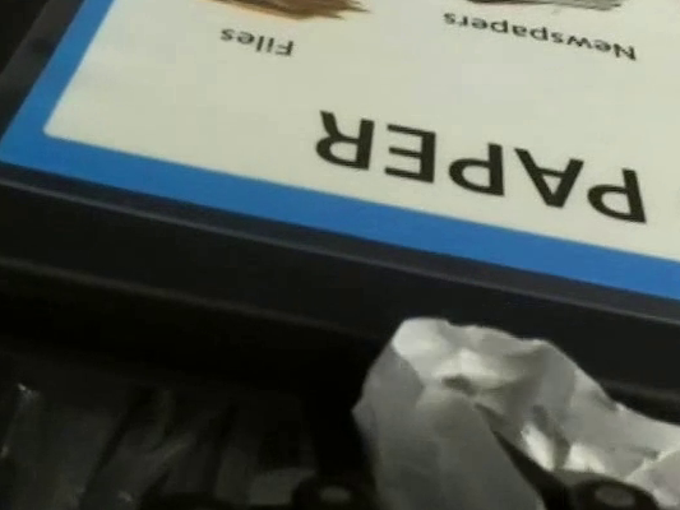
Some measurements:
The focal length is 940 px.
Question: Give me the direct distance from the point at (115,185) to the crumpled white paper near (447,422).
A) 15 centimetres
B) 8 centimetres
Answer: B) 8 centimetres

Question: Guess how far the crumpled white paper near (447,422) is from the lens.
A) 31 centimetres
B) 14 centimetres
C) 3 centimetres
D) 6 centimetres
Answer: B) 14 centimetres

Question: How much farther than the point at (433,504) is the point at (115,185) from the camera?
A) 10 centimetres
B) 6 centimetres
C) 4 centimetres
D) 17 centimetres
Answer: C) 4 centimetres

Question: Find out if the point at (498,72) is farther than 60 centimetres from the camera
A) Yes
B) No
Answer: B) No

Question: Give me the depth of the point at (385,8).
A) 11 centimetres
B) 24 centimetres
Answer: B) 24 centimetres

